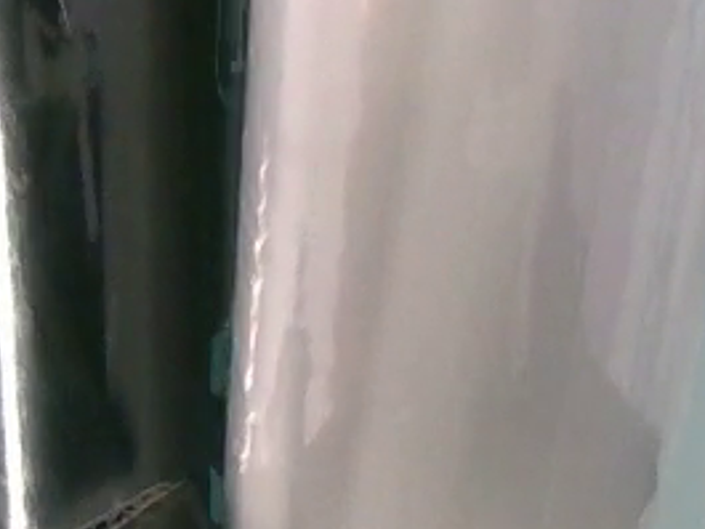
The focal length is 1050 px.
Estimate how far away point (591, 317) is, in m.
0.122
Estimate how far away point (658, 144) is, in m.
0.119
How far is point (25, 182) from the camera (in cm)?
14.0
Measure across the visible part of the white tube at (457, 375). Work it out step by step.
Physical size ~ 5.7 cm
Edges: (238, 364), (679, 388)
Apparent size = sqrt((679 - 238)**2 + (388 - 364)**2) = 442 px
